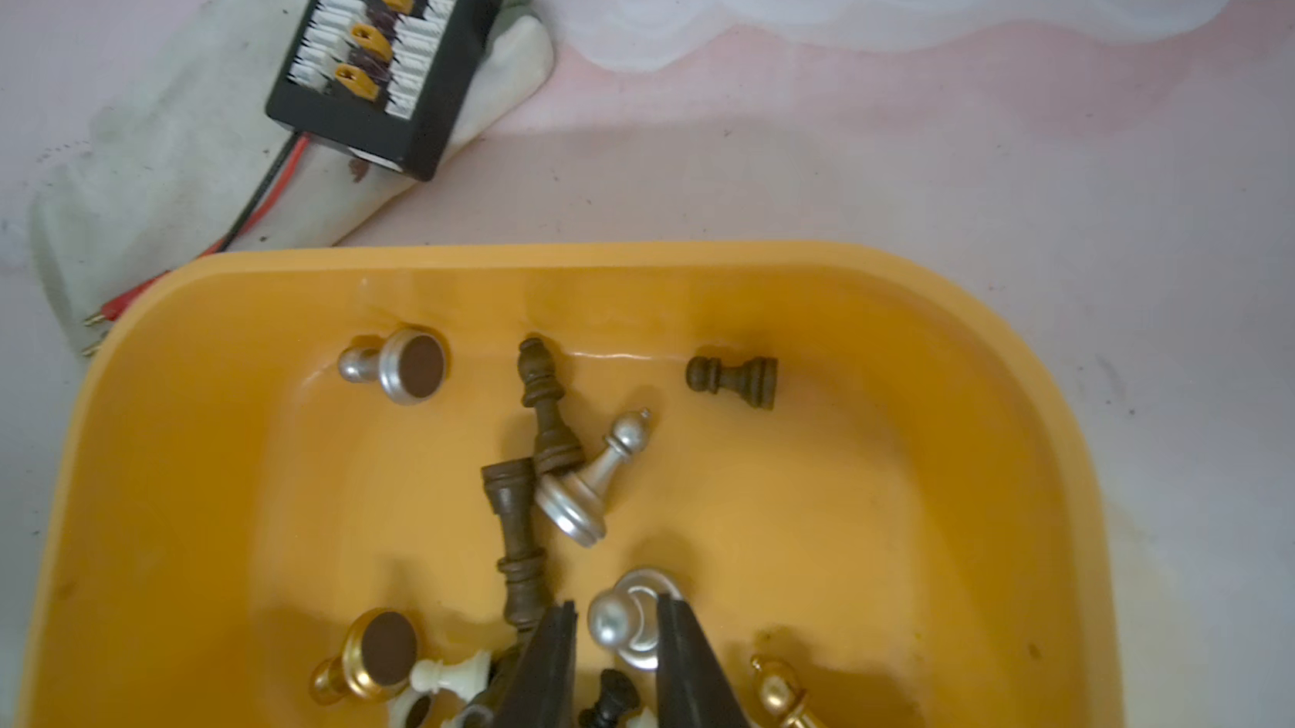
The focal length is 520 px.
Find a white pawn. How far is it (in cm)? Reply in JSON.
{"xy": [433, 676], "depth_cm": 16.2}
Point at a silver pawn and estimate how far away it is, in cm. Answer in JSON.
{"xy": [572, 496], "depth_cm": 15.2}
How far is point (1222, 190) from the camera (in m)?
0.148
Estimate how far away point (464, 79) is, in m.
0.193
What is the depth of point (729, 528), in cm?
16.0
